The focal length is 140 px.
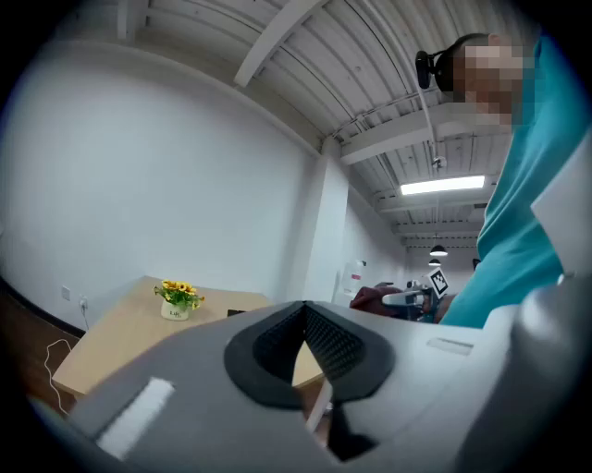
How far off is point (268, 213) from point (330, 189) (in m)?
0.810

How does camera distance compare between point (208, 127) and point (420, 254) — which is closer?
point (208, 127)

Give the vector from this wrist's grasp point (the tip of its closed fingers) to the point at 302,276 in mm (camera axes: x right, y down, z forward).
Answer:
(33, 373, 1275)

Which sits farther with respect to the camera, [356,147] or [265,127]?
[356,147]

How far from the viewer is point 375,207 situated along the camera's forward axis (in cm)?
299.2

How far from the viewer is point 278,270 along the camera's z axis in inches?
56.06

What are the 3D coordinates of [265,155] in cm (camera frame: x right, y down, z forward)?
(-34.1, -82.3, 131.7)

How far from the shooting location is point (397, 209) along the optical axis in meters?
2.828

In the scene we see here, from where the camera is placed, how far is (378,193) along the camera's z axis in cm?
286.2

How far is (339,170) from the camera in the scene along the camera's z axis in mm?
1779

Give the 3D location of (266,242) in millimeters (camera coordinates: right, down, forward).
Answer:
(-302, 75, 1338)

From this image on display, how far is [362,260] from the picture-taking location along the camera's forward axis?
2.650 m

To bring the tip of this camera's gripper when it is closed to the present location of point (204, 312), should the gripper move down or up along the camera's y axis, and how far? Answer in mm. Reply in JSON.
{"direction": "down", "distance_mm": 348}

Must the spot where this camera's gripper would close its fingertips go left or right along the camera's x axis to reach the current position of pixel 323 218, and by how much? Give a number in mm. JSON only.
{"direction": "right", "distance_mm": 271}

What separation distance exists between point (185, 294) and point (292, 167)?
1557mm

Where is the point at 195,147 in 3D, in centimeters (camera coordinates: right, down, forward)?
(-84.5, -72.6, 89.1)

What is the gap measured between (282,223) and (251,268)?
560mm

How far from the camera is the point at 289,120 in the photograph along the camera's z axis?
135.9cm

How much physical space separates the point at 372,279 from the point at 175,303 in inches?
138.44

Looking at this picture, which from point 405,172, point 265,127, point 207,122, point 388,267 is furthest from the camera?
point 388,267

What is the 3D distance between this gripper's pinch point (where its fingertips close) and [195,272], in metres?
1.161

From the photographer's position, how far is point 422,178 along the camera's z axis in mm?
1971

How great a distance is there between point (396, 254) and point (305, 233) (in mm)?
4583

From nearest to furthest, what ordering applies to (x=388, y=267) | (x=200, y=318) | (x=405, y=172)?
(x=200, y=318) → (x=405, y=172) → (x=388, y=267)

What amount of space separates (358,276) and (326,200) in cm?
109.8

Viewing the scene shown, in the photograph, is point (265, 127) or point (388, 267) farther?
point (388, 267)

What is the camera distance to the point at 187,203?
891 millimetres
